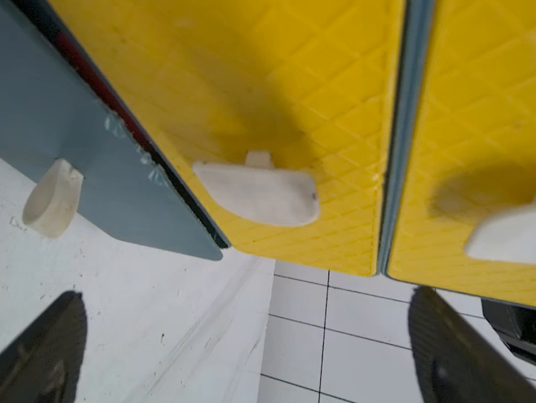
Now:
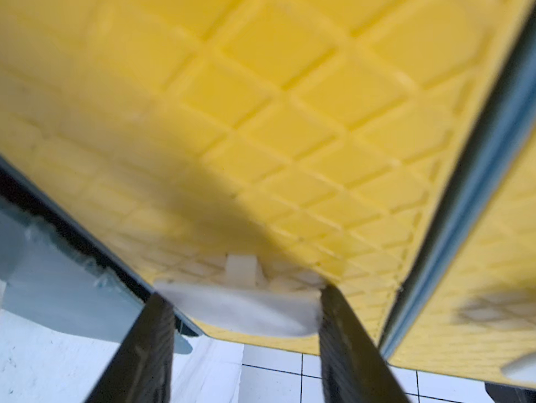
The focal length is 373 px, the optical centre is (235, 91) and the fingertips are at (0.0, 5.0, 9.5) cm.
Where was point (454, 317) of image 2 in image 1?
[429, 209]
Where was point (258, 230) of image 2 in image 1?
[269, 124]
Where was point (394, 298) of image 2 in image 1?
[380, 194]
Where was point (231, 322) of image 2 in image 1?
[249, 206]
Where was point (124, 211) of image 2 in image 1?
[172, 109]
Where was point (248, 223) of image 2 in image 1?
[261, 117]
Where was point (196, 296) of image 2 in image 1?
[223, 176]
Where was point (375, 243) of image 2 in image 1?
[356, 134]
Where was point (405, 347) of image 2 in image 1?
[398, 252]
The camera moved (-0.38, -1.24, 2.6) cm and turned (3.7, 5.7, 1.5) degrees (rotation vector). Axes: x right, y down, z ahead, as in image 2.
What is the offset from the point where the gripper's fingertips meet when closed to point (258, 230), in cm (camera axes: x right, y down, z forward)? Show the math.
Same point in image 1: (269, 124)
Lens distortion: small
With the camera's turn undone = (269, 124) rotated by (-3.7, -5.7, -1.5) degrees = (233, 148)
Parallax in y = 148 - 230 = -82 px
Pixels from centre = 148 - 91 = 57 px
Depth = (focal length × move down - pixels from centre × move ahead) / parallax = (373 × (-1.24) - 57 × 2.6) / (-82) = (-462.52 - 148.2) / (-82) = -610.72 / (-82) = 7.4 cm
Right of the camera ≈ 0.5 cm
Down from the camera ≈ 2.6 cm
From the fingertips = (right, down, depth) - fingertips = (0.5, 2.6, 7.4) - (0.0, 5.0, 9.5) = (0.5, -2.4, -2.1) cm
Would the fingertips close on that exact spot? no
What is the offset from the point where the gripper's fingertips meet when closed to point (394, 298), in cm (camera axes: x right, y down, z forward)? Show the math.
Same point in image 1: (380, 194)
Lens distortion: small
With the camera's turn undone = (380, 194) rotated by (-3.7, -5.7, -1.5) degrees = (344, 213)
Parallax in y = 213 - 298 = -85 px
Pixels from centre = 213 - 91 = 122 px
Depth = (focal length × move down - pixels from centre × move ahead) / parallax = (373 × (-1.24) - 122 × 2.6) / (-85) = (-462.52 - 317.2) / (-85) = -779.72 / (-85) = 9.2 cm
Right of the camera ≈ 3.9 cm
Down from the camera ≈ 4.8 cm
From the fingertips = (right, down, depth) - fingertips = (3.9, 4.8, 9.2) - (0.0, 5.0, 9.5) = (3.9, -0.2, -0.3) cm
Would the fingertips close on that exact spot? maybe
